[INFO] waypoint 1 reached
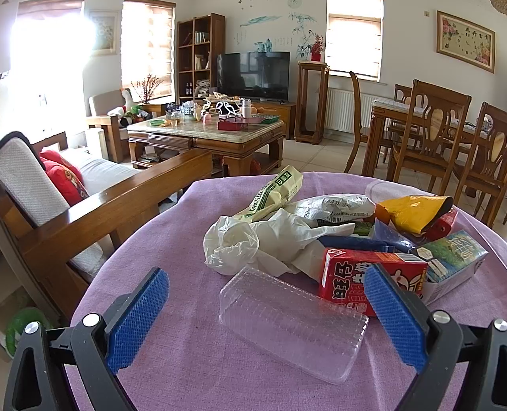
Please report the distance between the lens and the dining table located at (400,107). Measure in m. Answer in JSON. {"result_m": 1.55}
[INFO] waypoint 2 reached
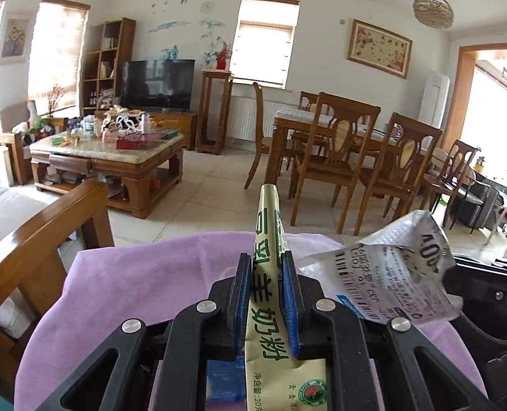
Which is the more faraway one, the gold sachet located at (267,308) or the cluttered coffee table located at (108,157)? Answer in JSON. {"result": "cluttered coffee table"}
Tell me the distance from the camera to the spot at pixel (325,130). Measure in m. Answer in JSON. {"result_m": 1.56}
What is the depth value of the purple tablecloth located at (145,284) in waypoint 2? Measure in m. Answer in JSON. {"result_m": 0.29}
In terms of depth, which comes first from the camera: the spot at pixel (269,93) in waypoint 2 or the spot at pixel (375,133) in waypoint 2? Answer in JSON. {"result": "spot at pixel (375,133) in waypoint 2"}
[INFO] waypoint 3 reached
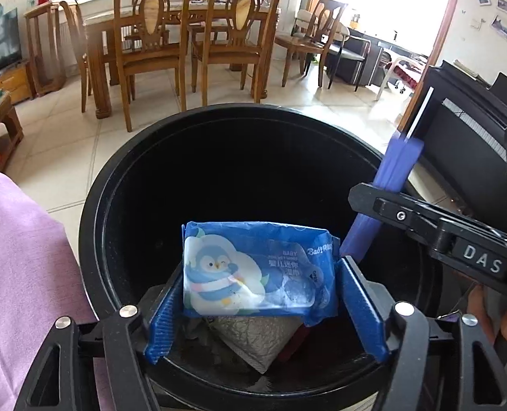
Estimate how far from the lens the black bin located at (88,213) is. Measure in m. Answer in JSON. {"result_m": 0.13}
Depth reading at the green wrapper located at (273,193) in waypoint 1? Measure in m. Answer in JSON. {"result_m": 0.32}
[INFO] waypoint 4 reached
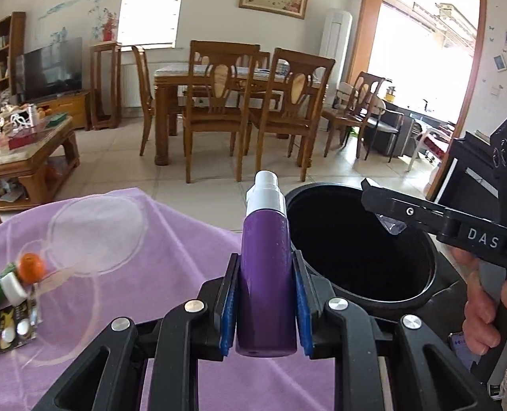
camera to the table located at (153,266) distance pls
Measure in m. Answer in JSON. {"result_m": 0.25}
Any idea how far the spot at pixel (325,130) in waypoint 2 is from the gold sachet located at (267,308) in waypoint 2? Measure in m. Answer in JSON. {"result_m": 1.63}
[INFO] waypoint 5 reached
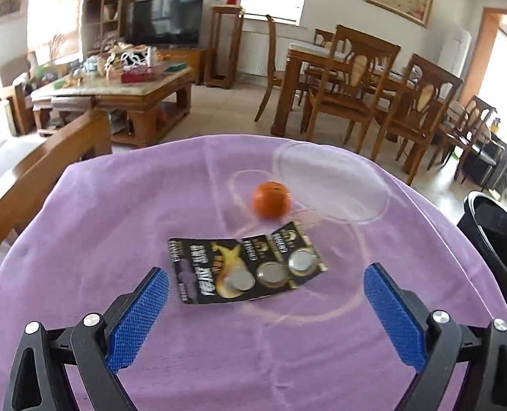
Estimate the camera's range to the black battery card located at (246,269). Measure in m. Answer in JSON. {"result_m": 0.20}
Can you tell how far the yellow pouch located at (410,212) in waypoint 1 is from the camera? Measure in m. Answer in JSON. {"result_m": 0.25}
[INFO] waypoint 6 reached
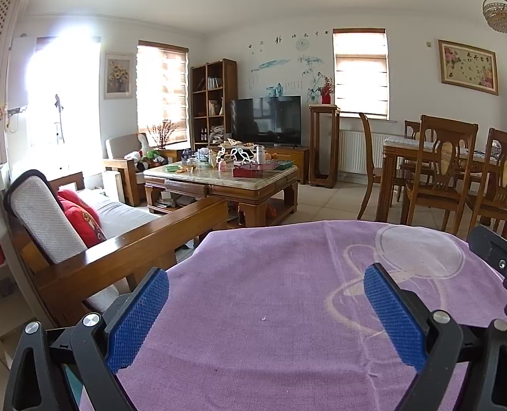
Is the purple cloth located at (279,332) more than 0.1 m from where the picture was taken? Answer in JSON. {"result": true}
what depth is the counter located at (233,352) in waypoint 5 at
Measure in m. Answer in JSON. {"result_m": 0.15}
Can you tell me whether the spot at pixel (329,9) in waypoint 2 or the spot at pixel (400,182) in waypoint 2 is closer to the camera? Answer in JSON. {"result": "spot at pixel (400,182) in waypoint 2"}
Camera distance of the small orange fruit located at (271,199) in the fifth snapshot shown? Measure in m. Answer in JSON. {"result_m": 0.23}
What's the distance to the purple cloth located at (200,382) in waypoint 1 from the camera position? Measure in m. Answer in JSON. {"result_m": 0.14}
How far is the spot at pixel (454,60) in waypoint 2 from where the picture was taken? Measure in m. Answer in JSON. {"result_m": 2.32}
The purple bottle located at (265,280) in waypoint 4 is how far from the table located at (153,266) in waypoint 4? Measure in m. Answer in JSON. {"result_m": 0.20}
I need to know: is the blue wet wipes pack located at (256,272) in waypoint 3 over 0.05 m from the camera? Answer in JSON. {"result": true}
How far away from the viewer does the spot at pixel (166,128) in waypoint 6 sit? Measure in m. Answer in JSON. {"result_m": 3.76}
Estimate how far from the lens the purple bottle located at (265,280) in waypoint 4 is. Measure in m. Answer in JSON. {"result_m": 0.10}
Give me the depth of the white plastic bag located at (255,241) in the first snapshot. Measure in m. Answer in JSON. {"result_m": 0.24}
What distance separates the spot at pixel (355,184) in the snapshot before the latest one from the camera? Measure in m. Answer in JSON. {"result_m": 0.30}
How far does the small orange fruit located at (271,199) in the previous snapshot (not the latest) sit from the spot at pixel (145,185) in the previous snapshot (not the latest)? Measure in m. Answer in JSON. {"result_m": 0.14}
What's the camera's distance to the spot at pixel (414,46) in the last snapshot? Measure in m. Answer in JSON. {"result_m": 2.39}
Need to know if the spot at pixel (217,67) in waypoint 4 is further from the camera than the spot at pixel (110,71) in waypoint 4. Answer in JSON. {"result": false}
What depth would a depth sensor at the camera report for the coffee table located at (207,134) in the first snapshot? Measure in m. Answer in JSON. {"result_m": 1.80}
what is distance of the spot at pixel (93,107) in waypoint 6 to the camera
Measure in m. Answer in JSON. {"result_m": 2.72}
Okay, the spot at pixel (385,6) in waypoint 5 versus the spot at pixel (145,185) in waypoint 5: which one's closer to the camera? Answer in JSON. {"result": "spot at pixel (145,185) in waypoint 5"}
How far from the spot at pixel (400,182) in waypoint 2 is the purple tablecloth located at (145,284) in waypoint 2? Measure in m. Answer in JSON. {"result_m": 1.95}
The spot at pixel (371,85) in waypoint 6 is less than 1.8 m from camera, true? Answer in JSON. {"result": false}
